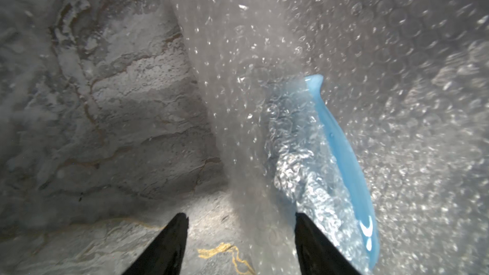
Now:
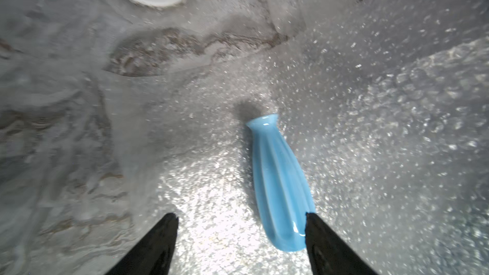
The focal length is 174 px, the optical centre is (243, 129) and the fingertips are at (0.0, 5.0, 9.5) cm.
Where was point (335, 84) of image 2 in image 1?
[391, 39]
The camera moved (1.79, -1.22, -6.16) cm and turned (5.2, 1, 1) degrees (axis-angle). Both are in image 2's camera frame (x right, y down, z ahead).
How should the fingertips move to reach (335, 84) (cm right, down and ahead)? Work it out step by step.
Match in image 1: (391, 39)
Lens distortion: small
Without the rotation = (391, 39) rotated by (-5.2, -1, -1) degrees = (379, 57)
Disparity in x = 379 − 335 = 44 px
Pixels from centre = 379 − 243 = 136 px
Depth = (focal length × move right − pixels from centre × move ahead) / disparity = (174 × 1.79 − 136 × (-6.16)) / 44 = (311.46 − (-837.76)) / 44 = 1149.22 / 44 = 26.1 cm
Right of the camera ≈ 13.9 cm
Down from the camera ≈ -6.3 cm
Offset = (right, down, depth) − fingertips = (13.9, -6.3, 26.1) − (0.0, 5.0, 9.5) = (13.9, -11.3, 16.6) cm
Would closing now pinch that exact spot? no
